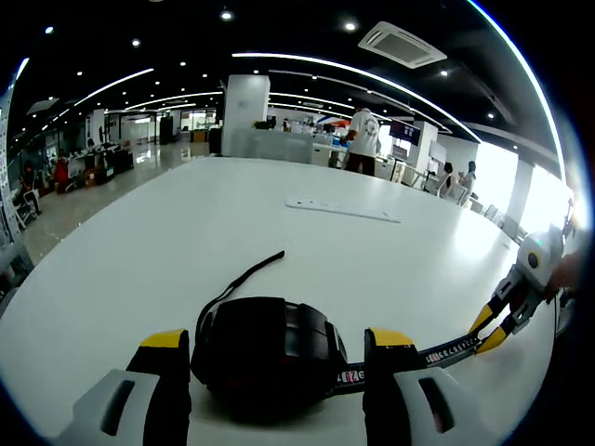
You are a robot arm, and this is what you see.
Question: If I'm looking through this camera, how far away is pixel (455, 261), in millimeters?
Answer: 318 mm

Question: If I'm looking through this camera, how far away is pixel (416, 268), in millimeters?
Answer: 279 mm

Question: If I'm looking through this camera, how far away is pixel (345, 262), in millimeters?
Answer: 273 mm

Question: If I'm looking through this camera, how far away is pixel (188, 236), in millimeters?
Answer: 274 mm

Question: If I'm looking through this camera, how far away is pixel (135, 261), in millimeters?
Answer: 205 mm

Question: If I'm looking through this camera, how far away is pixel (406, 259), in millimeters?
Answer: 300 mm

